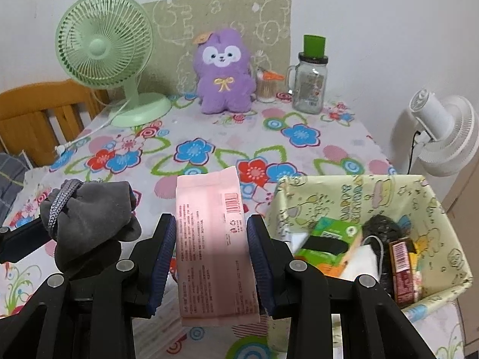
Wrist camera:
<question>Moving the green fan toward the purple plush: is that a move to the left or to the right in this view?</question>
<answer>right</answer>
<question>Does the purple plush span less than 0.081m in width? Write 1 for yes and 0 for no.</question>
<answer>0</answer>
